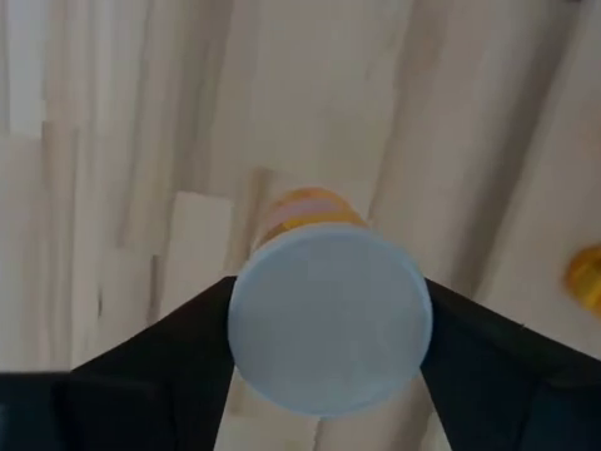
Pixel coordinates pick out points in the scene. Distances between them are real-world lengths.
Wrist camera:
**Could you work out the distance between the point at [363, 282] and the point at [233, 252]?**
~21.4 cm

**How far is the point at [301, 276] to the point at [560, 243]?**
~21.4 cm

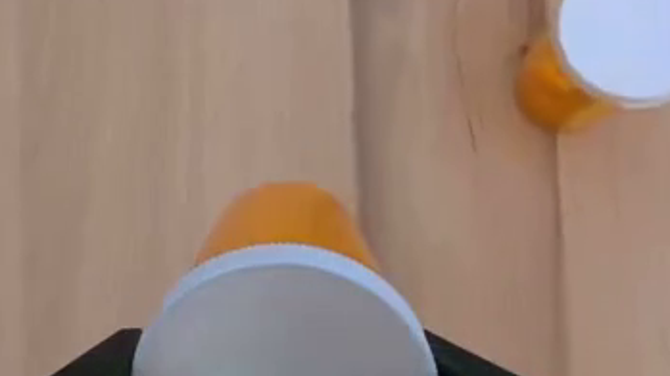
**Could you work out the distance between the point at [23, 12] and the point at [240, 332]?**
~22.6 cm

**How far is the point at [254, 258] to the point at [432, 8]?**
~20.7 cm

